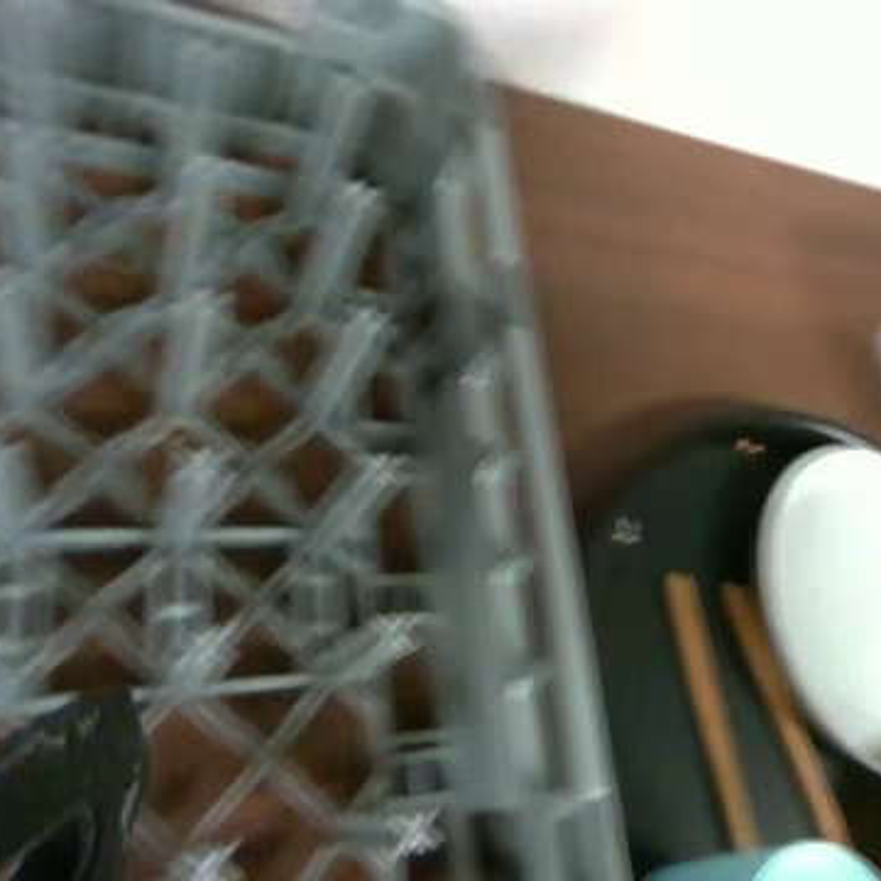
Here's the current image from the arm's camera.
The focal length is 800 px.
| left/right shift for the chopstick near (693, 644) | 8 centimeters right |
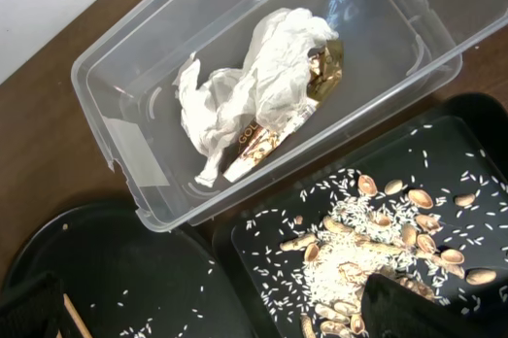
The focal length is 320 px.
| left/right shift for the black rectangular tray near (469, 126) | 23 centimeters right |
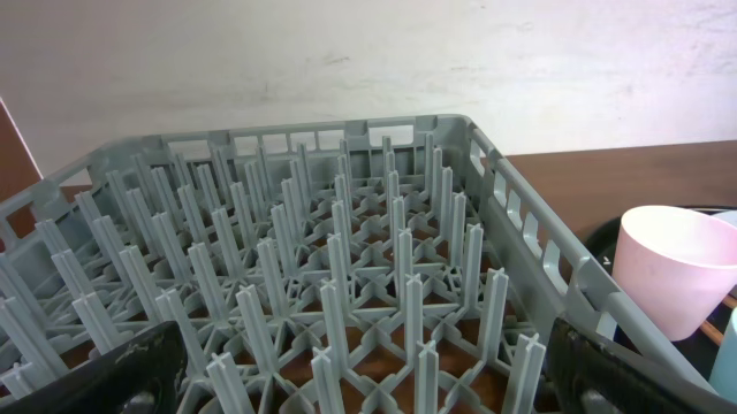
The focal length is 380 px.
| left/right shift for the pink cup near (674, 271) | 20 centimeters right |
